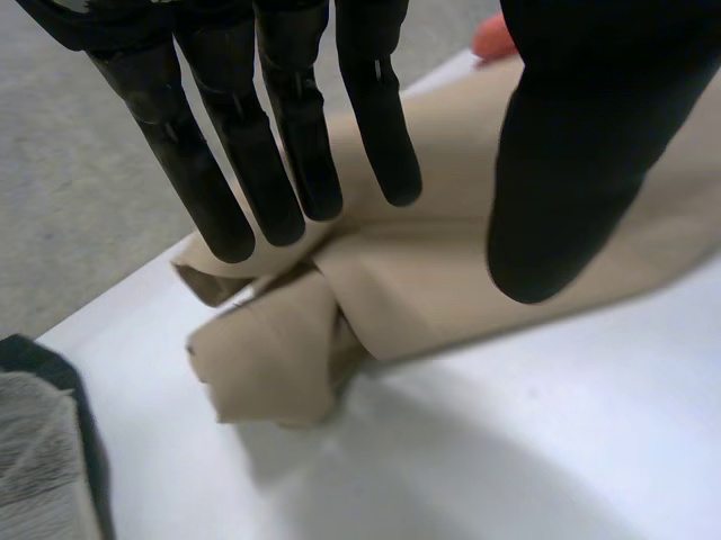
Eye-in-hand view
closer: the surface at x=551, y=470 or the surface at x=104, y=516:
The surface at x=551, y=470
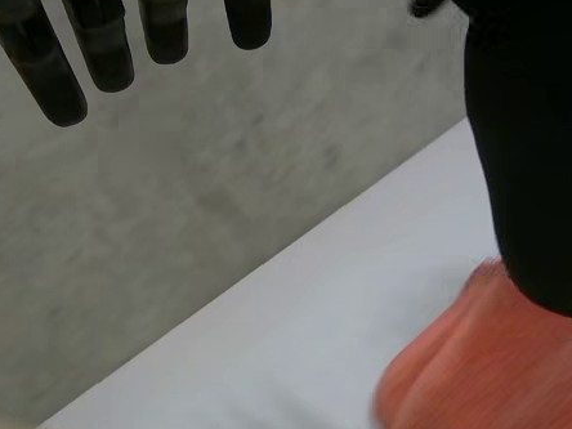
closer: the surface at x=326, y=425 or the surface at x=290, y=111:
The surface at x=326, y=425
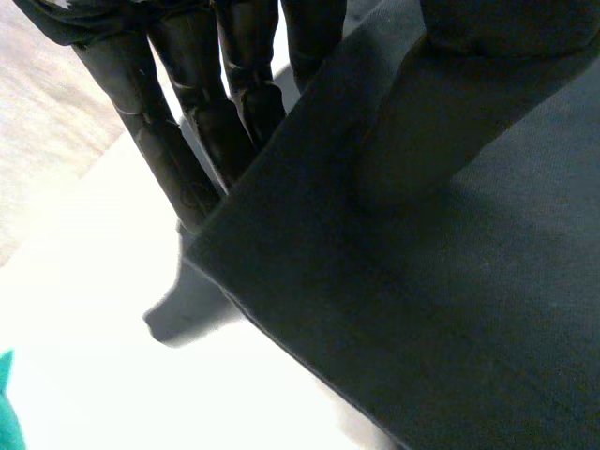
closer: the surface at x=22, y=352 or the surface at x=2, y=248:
The surface at x=22, y=352
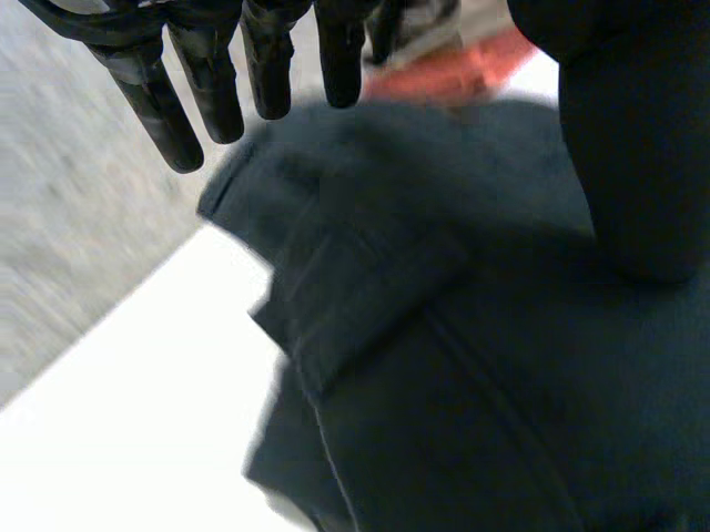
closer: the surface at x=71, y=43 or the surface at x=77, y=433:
The surface at x=77, y=433
